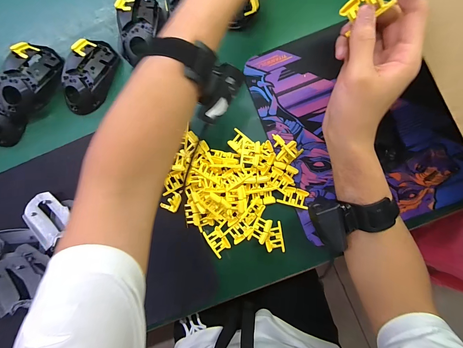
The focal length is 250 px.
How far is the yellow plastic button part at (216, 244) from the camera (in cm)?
36.3
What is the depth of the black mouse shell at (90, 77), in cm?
38.4
